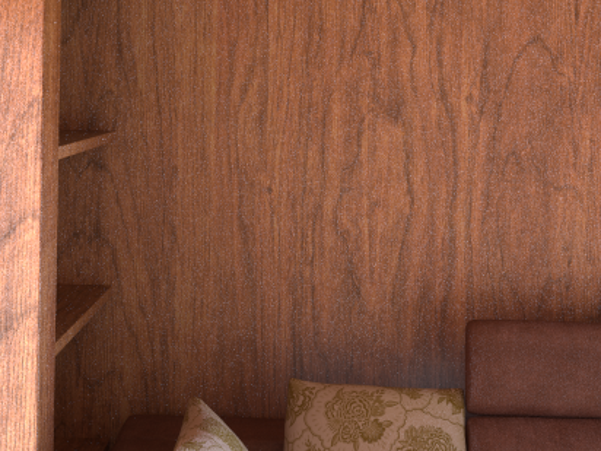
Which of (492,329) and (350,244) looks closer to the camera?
(492,329)

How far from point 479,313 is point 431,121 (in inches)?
18.8

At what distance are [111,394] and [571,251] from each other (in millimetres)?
1174

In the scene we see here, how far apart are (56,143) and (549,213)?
129cm

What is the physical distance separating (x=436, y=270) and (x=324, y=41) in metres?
0.62

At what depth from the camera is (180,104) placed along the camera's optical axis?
313cm

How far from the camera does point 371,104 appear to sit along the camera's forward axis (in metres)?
3.12

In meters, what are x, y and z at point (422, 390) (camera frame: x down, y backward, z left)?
(0.37, -2.96, -0.27)

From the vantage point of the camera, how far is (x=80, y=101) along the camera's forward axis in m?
3.13

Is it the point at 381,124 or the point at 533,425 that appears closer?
the point at 533,425

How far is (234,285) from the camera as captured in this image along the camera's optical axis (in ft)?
10.4

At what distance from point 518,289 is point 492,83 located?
0.50m

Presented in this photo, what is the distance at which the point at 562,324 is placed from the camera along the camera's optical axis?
9.78ft

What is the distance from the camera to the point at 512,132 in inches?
123

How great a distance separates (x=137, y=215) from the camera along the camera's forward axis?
3.16 metres

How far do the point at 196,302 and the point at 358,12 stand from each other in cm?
81

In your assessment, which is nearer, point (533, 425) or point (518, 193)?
point (533, 425)

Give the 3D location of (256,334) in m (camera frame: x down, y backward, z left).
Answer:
(0.26, -3.19, 0.11)

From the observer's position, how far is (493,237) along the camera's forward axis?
315cm

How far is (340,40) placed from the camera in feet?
10.2

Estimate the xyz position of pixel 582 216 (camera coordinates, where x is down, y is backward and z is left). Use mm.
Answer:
(-23, -3146, -680)
